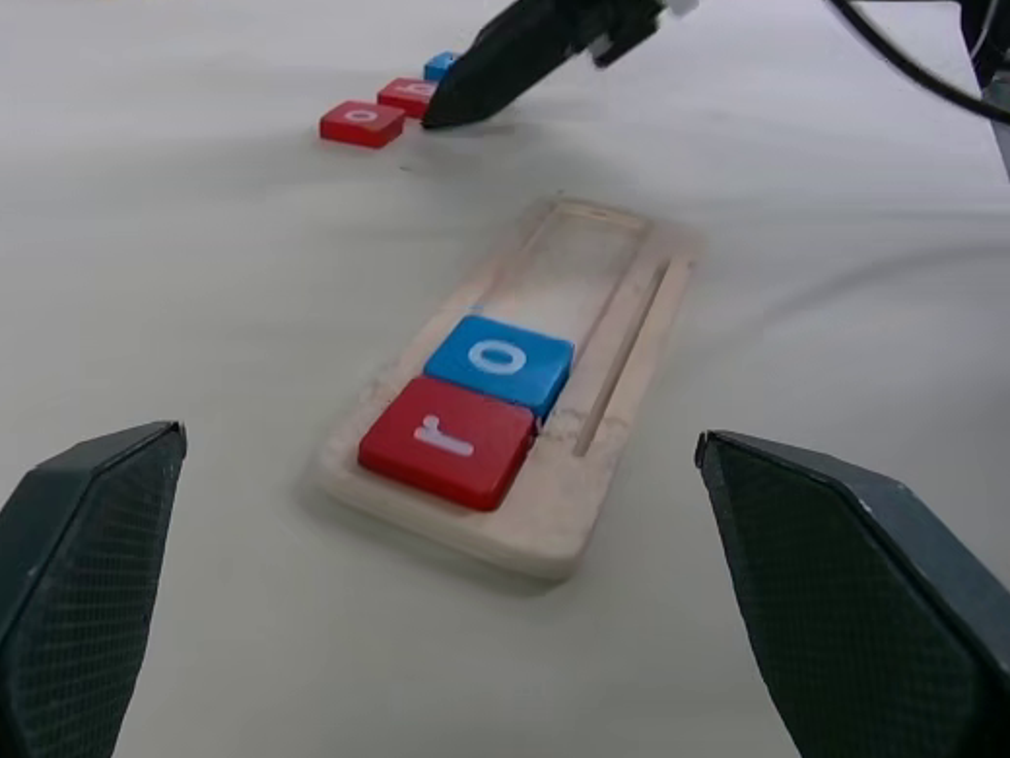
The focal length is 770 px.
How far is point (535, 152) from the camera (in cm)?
31.1
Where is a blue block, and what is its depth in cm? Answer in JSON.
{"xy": [504, 362], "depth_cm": 17.7}
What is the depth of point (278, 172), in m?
0.29
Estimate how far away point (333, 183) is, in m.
0.29
